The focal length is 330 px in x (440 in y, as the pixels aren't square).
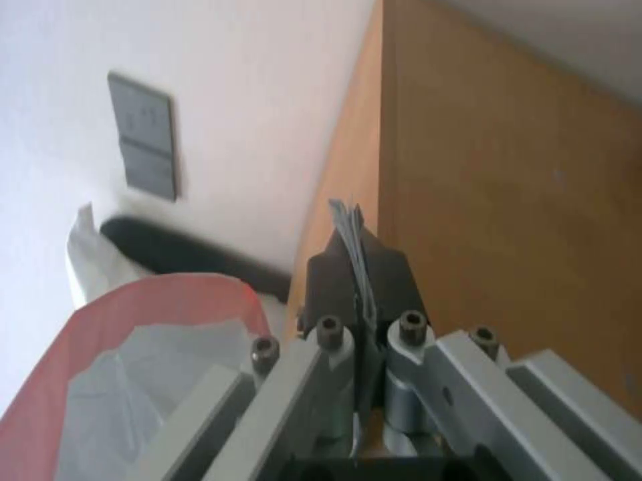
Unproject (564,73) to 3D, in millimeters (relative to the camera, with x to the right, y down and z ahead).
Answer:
(275, -141, 362)

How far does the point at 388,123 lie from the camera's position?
22.0cm

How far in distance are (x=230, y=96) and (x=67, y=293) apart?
72.2cm

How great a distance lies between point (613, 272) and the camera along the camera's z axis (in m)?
0.22

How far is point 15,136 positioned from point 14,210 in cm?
17.8

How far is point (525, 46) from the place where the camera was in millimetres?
361

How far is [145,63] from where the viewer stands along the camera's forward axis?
44.2 cm

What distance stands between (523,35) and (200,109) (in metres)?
0.42

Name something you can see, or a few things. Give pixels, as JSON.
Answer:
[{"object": "garbage bag", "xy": [134, 374]}]

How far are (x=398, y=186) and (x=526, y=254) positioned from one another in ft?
0.29

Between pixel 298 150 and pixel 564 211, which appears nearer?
pixel 564 211

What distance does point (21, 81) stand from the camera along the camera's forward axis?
1.581 ft

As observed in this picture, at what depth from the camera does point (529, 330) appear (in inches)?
6.97

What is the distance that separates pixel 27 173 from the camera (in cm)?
59.8

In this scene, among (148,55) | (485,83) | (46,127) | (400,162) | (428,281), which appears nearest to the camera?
(428,281)

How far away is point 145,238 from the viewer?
655 millimetres

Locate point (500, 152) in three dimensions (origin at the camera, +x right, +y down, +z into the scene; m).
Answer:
(0.138, -0.051, 0.248)

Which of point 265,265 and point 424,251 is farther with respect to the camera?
point 265,265
